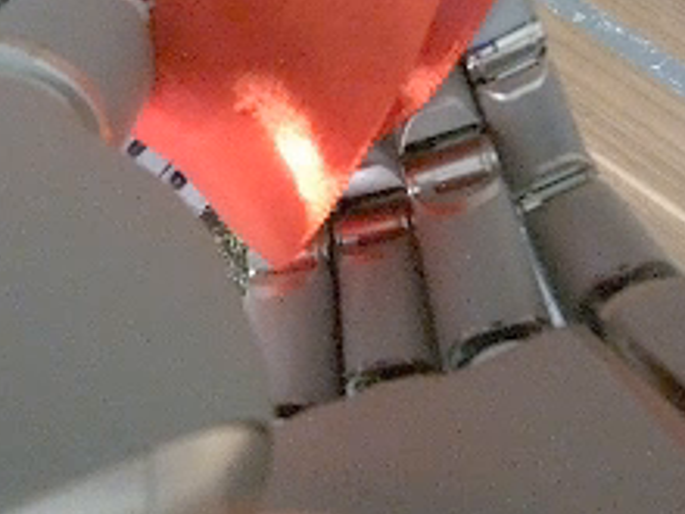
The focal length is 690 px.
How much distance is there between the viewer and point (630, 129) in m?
0.42

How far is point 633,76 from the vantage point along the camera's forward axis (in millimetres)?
380

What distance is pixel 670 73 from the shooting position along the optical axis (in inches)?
14.30

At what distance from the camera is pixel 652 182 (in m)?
0.45
